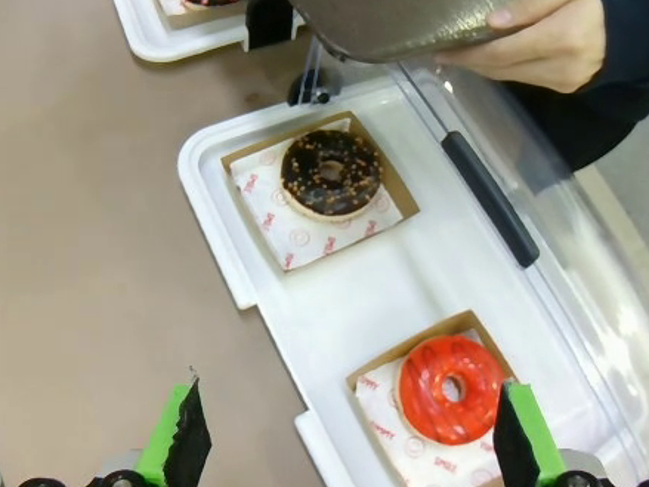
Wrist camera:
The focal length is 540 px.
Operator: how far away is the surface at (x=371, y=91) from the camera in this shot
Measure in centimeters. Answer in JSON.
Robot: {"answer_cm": 55.7}
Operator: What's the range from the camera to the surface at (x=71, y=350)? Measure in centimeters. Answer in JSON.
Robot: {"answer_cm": 42.1}
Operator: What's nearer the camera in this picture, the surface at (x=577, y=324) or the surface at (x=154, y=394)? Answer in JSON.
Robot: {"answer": "surface at (x=154, y=394)"}
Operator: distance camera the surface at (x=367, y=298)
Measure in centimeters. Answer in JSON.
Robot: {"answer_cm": 47.3}
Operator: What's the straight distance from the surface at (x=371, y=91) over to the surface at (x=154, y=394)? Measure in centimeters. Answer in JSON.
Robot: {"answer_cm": 37.3}
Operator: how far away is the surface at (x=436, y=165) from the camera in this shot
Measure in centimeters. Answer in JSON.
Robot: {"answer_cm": 54.3}
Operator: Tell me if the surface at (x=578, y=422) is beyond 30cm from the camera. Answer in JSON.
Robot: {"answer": true}
